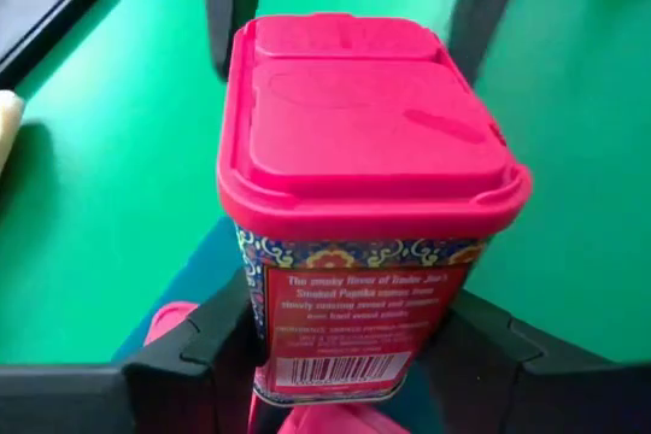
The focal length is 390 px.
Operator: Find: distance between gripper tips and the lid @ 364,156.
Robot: 2.4 in
